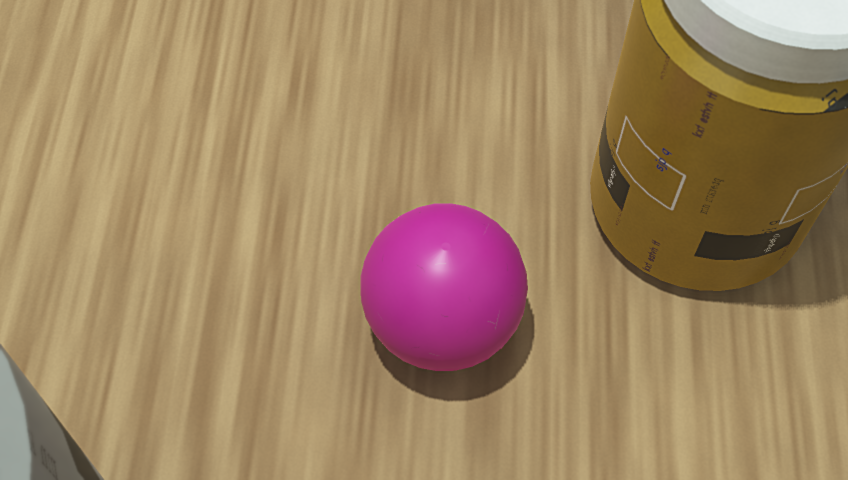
* **which nearer the spot at (62, 124) vs the ball near (443, 287):** ball near (443, 287)
* **the spot at (765, 206) distance to camera (millimeters):** 275
* **the spot at (778, 52) → the ball near (443, 287) length (millimeters):** 93
* **distance from the spot at (62, 124) to the spot at (405, 326) (millimeters):** 135
